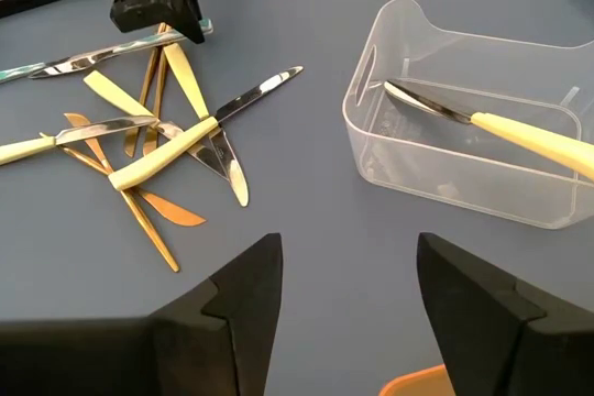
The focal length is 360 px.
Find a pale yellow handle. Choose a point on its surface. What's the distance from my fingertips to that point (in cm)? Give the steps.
Where the fingertips would meet: at (349, 256), depth ~ 10.9 cm
Pale yellow handle: at (134, 174), depth ~ 31.7 cm
Forward = object depth - fingertip depth = 31.7 - 10.9 = 20.8 cm
Right of the fingertips ~ -17.2 cm
Down from the fingertips ~ -3.8 cm
Straight-line distance = sqrt(forward**2 + right**2 + down**2) = sqrt(20.8**2 + (-17.2)**2 + (-3.8)**2) = 27.3 cm
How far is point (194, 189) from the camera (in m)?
0.323
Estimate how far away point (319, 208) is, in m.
0.302
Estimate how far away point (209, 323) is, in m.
0.058
